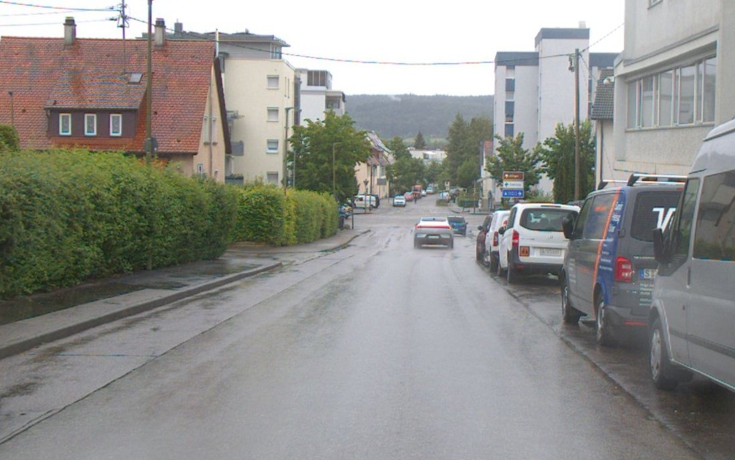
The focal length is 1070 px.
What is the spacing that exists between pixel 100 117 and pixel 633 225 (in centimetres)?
4046

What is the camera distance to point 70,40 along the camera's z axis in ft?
174

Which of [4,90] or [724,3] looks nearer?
[724,3]

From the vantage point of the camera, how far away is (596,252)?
12502 mm

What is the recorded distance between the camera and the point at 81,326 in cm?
1384

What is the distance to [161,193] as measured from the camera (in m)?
24.1

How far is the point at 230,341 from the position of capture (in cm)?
1289

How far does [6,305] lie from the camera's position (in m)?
15.9

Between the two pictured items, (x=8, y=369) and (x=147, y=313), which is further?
(x=147, y=313)

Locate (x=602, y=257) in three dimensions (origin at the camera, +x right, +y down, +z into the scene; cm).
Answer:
(293, 32, 1331)

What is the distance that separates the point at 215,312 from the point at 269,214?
2984 centimetres

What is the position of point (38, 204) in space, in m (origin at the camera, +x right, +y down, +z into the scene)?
(-5.09, -0.37, 16.81)

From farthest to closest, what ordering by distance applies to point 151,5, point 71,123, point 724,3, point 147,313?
1. point 71,123
2. point 724,3
3. point 151,5
4. point 147,313

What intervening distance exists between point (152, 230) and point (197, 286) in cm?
300

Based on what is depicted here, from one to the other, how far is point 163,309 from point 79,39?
38.5 metres

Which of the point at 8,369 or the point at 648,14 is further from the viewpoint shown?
the point at 648,14

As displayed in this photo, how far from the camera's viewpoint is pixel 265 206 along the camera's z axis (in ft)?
155

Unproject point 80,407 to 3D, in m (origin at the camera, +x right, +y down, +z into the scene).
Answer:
(-2.29, 1.34, 8.70)

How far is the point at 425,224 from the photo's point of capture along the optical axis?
5305cm

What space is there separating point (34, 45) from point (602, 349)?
46.1 metres

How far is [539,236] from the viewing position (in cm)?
2577

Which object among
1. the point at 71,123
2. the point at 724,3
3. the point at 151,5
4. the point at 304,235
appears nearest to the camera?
the point at 151,5

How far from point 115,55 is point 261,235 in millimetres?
12603
